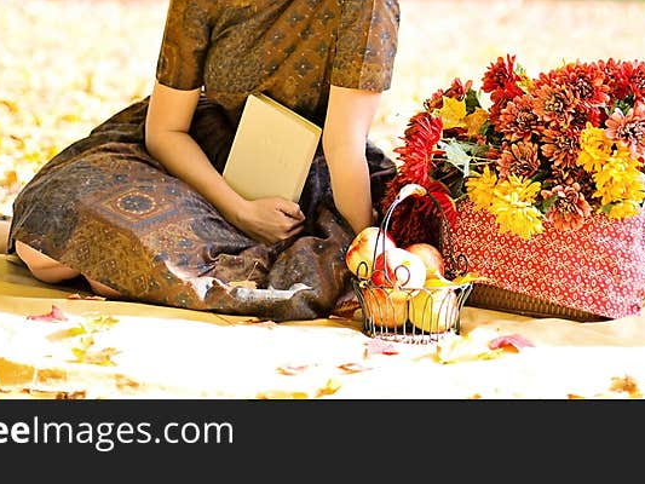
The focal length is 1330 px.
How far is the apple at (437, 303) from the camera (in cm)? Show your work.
Edge pixels: (433, 278), (433, 334)
Real span ≈ 11.6 cm
Span in pixels = 334 - 278 = 56 px
Depth = focal length · real span / span in pixels = 1330 · 11.6 / 56 = 275.5 cm
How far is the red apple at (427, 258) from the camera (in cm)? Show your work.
Edge pixels: (413, 244), (442, 274)
Real span ≈ 9.3 cm
Span in pixels = √((442 - 413)² + (274 - 244)²) = 42 px
Depth = focal length · real span / span in pixels = 1330 · 9.3 / 42 = 294.5 cm
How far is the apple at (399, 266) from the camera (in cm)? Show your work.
Edge pixels: (372, 274), (427, 274)
Real span ≈ 11.6 cm
Span in pixels = 427 - 372 = 55 px
Depth = focal length · real span / span in pixels = 1330 · 11.6 / 55 = 280.5 cm
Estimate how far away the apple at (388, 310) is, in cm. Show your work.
Edge pixels: (362, 306), (409, 306)
Real span ≈ 9.7 cm
Span in pixels = 409 - 362 = 47 px
Depth = focal length · real span / span in pixels = 1330 · 9.7 / 47 = 274.5 cm
